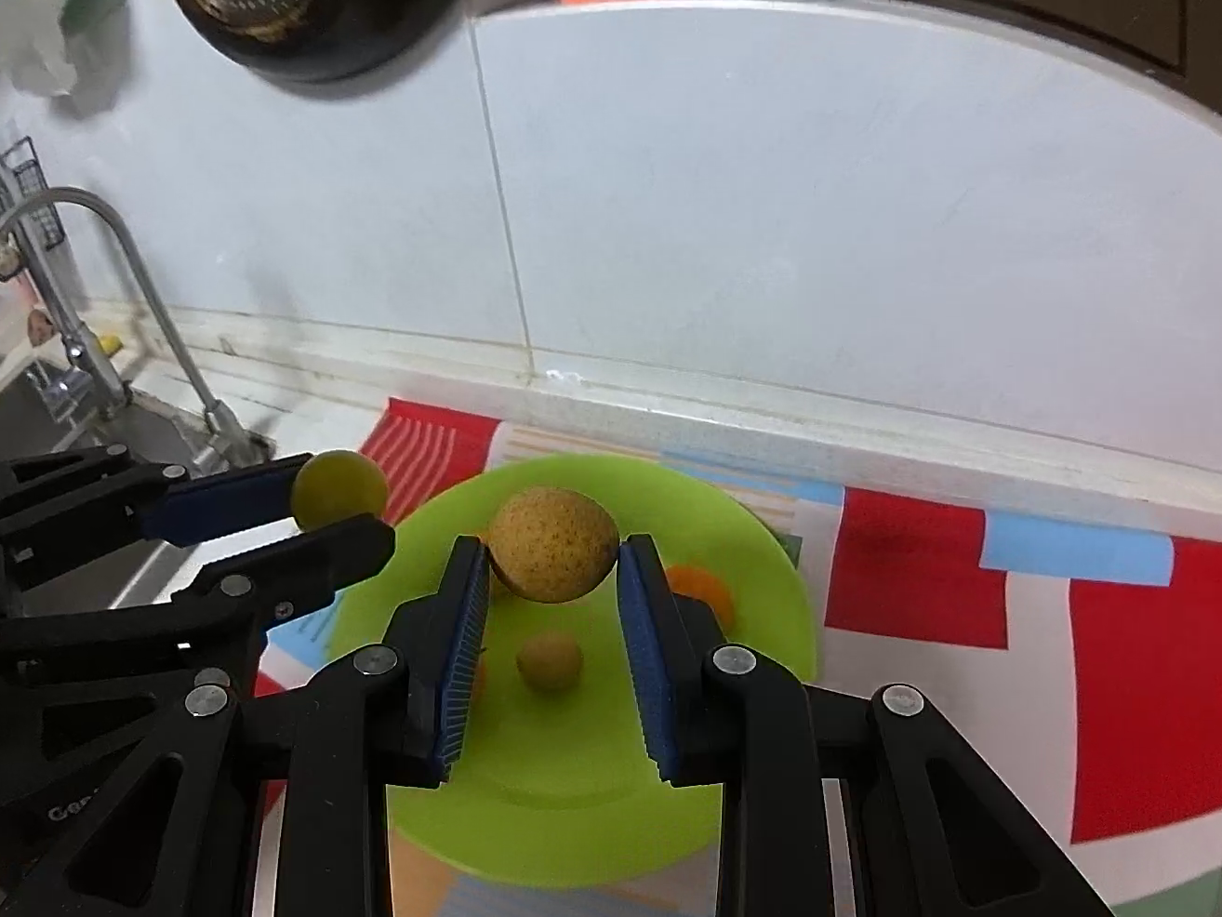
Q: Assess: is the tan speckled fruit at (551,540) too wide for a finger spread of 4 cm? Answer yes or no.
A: no
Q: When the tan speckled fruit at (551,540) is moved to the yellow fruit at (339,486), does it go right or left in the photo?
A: left
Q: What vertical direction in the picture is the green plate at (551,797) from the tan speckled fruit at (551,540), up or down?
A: down
